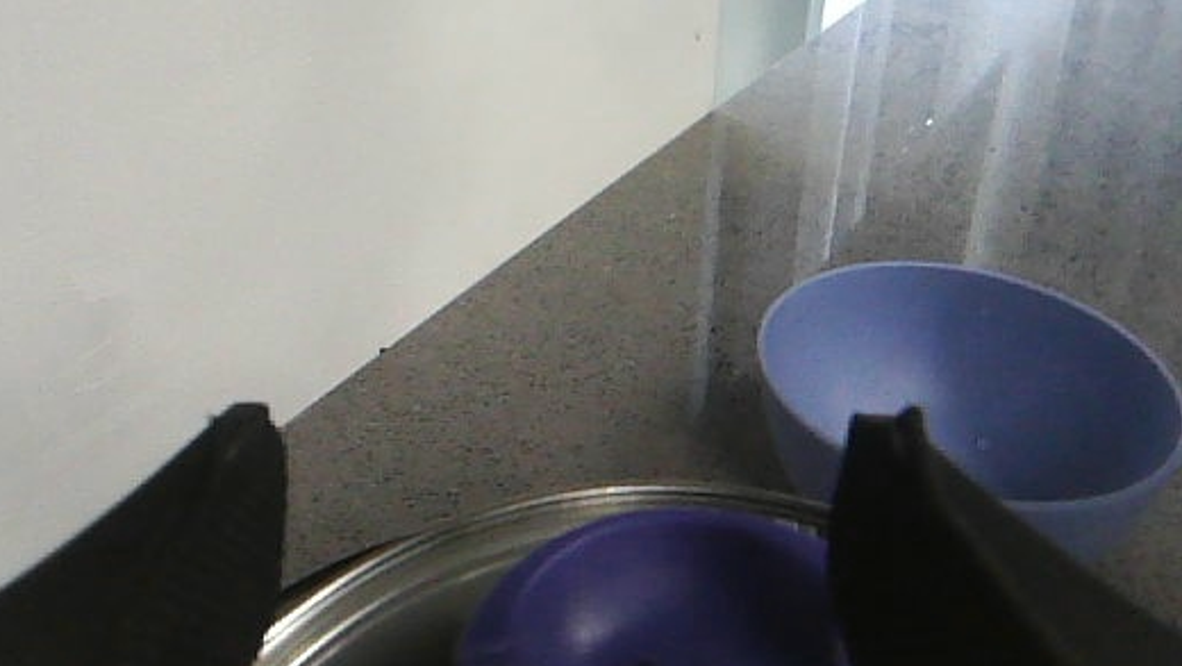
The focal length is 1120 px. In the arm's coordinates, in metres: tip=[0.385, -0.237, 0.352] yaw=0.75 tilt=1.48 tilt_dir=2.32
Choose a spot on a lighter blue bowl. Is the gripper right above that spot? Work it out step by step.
Lighter blue bowl: at (1049, 401)
Spot straight below the gripper: below the picture
Offset right in the picture ~ 0.204 m
Offset up in the picture ~ 0.278 m
Picture right, in the arm's axes = (cos(yaw), sin(yaw)) = (cos(0.75), sin(0.75)) = (0.732, 0.682)
Picture up, in the arm's axes = (-sin(yaw), cos(yaw)) = (-0.682, 0.732)
Move = offset right * picture right + offset up * picture up = 0.204 * (0.732, 0.682) + 0.278 * (-0.682, 0.732) = (-0.040, 0.343) m
Target = tip + move = (0.385, -0.237) + (-0.040, 0.343) = (0.345, 0.106) m
Length of the move = sqrt((-0.040)**2 + 0.343**2) = 0.345 m
Lined up (within 0.02 m)? 0.345 >= 0.02, so no
